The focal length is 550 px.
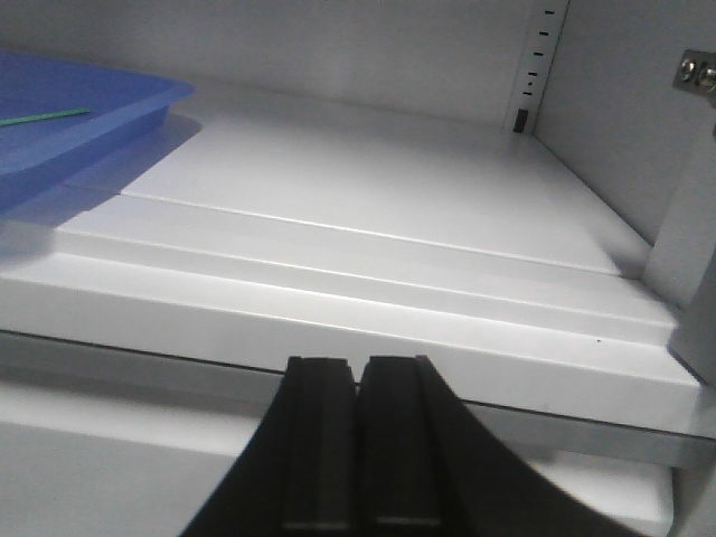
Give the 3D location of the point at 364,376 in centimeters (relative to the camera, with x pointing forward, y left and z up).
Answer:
(10.4, -0.1, -2.3)

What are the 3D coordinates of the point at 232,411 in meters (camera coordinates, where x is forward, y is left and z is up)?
(0.224, 0.051, -0.064)

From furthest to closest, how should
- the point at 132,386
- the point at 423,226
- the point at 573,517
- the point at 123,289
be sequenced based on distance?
the point at 423,226, the point at 132,386, the point at 123,289, the point at 573,517

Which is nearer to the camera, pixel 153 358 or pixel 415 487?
pixel 415 487

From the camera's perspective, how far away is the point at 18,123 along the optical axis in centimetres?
35.2

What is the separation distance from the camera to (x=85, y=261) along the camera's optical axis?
0.211 m

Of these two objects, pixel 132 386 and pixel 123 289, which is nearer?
pixel 123 289

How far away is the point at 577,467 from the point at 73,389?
0.211 meters

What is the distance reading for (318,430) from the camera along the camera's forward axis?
0.087 metres

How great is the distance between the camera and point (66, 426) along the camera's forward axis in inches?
8.77

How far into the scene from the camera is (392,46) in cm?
56.9

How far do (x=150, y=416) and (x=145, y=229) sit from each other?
7.7 cm

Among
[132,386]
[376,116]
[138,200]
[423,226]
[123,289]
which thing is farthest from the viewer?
[376,116]

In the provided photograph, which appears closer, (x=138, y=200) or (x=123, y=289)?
(x=123, y=289)

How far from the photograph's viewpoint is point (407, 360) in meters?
0.112

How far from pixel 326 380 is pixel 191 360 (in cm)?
12.4

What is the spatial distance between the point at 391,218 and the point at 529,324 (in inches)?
3.77

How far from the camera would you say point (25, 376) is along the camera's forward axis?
22.5 centimetres

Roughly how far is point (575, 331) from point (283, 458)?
0.173 m

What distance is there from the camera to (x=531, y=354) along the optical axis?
20.3cm

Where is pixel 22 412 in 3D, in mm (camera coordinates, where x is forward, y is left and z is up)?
(223, 134, -64)

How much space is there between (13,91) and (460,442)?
0.425m

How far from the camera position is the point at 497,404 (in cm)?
21.1
